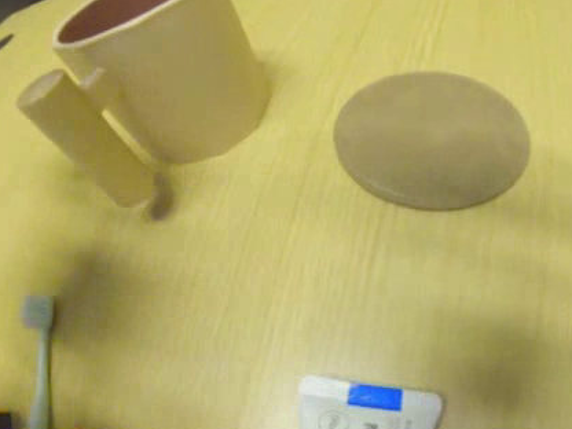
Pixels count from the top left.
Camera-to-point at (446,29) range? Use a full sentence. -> Along the camera's viewing axis, the point at (446,29) is 10.0 in out.
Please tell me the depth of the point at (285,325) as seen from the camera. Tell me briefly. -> The point at (285,325) is at a depth of 6.7 in.
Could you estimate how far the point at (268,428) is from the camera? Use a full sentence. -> The camera sees the point at (268,428) at a depth of 5.9 in.
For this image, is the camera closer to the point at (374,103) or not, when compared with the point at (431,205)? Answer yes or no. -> No
